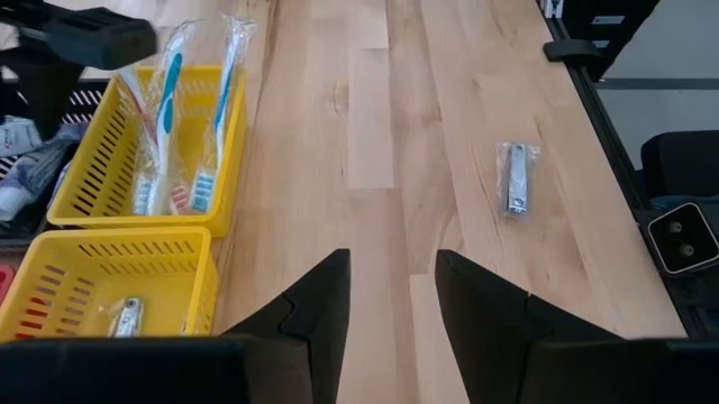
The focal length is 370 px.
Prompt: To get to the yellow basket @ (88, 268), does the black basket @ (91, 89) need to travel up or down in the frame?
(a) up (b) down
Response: b

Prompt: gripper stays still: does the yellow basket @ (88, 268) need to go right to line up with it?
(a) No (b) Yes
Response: b

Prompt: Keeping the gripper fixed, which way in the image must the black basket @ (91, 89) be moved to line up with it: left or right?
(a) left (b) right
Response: b

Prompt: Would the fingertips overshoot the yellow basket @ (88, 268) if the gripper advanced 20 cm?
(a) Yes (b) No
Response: a

